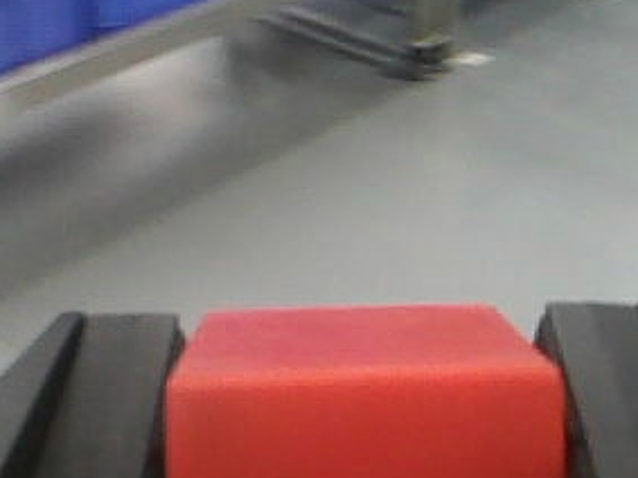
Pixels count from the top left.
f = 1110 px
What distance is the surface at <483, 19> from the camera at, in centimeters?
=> 291.2cm.
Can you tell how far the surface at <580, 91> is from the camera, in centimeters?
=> 252.4cm.
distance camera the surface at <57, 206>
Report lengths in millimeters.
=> 2171mm.
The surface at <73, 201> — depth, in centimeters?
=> 218.6cm.
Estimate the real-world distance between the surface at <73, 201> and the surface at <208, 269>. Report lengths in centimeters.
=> 37.3cm.
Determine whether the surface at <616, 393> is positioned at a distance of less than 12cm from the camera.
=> Yes.
